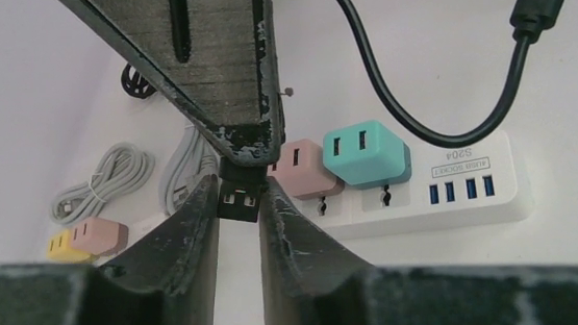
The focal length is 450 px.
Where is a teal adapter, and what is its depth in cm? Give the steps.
Position in the image: (366, 151)
Edges: (324, 161), (407, 148)
Size in the image = √((407 − 324)² + (161 − 148)²) = 84 px
True size ≈ 5.4 cm
Depth = focal length × true size ÷ size in the image = 450 × 5.4 ÷ 84 = 28.9 cm
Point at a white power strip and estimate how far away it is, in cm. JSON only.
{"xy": [467, 188], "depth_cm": 26.1}
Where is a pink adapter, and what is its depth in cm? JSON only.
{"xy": [301, 174], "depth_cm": 29.3}
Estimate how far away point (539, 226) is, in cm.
25.5
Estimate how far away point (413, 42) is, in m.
0.368
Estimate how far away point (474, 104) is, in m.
0.311
